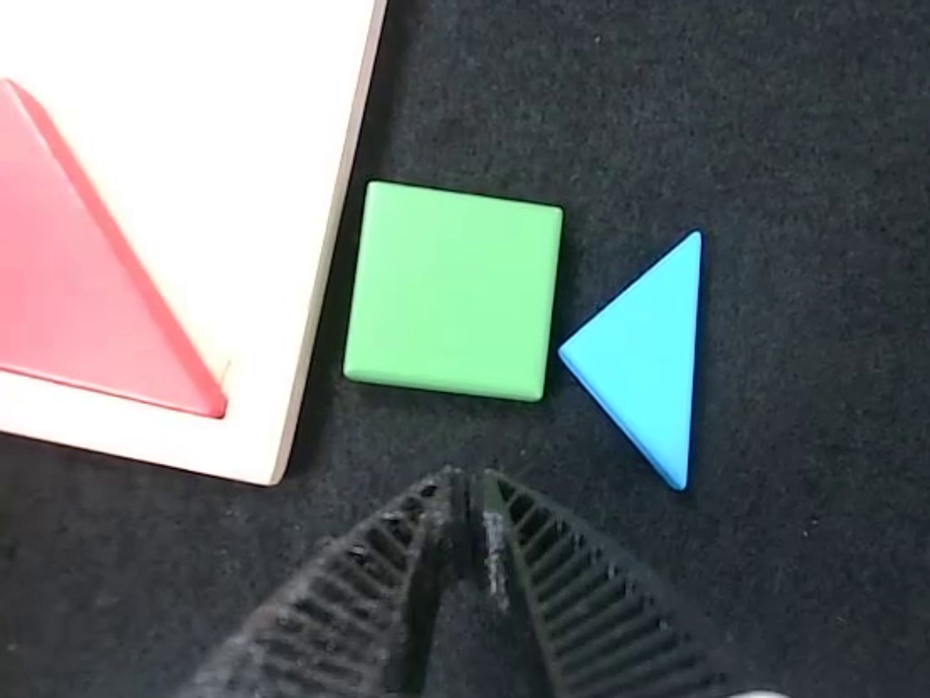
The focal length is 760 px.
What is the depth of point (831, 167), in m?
0.157
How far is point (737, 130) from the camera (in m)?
0.157
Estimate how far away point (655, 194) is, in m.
0.155
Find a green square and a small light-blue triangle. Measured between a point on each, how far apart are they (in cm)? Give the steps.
Green square: at (458, 268), depth ~ 14.2 cm
Small light-blue triangle: at (633, 354), depth ~ 14.5 cm
Offset in the image plane ~ 3.7 cm
Depth offset = 14.5 - 14.2 = 0.3 cm
Total distance = sqrt(offset in the image plane**2 + depth offset**2) = sqrt(3.7**2 + 0.3**2) = 3.7 cm
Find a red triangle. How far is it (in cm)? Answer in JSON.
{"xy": [88, 320], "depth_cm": 13.7}
